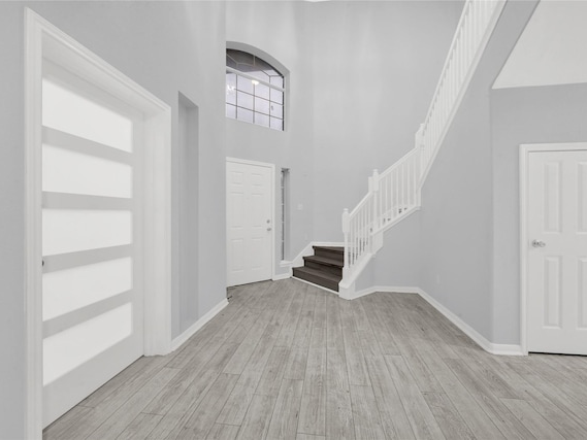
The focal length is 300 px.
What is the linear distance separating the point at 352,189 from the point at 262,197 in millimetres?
1926

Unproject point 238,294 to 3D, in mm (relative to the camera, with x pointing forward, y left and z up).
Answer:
(4599, 822, -1123)

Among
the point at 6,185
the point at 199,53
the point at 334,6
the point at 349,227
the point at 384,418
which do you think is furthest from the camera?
the point at 334,6

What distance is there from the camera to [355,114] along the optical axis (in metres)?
6.21

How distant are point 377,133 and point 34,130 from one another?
5.68m

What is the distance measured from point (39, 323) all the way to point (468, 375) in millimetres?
2623

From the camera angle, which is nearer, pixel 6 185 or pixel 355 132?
pixel 6 185

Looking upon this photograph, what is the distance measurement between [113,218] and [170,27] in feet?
5.56

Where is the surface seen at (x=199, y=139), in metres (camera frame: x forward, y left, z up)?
(3.25, 1.00, 0.86)

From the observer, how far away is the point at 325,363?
2.36m

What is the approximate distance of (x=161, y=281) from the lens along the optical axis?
2.52m

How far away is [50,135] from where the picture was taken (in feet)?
5.48

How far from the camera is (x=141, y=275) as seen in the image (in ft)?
8.15

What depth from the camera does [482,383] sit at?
80.3 inches

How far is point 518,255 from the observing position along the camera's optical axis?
8.22 ft

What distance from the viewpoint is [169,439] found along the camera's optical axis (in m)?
1.56

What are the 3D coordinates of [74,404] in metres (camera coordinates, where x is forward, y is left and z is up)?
(1.85, 1.31, -1.11)

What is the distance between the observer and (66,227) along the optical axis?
5.82ft

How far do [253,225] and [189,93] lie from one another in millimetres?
2737

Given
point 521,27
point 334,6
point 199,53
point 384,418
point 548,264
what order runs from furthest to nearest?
point 334,6
point 199,53
point 548,264
point 521,27
point 384,418

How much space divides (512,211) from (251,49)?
4.96m

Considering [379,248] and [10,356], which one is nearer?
[10,356]

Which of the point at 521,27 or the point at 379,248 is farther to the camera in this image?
the point at 379,248
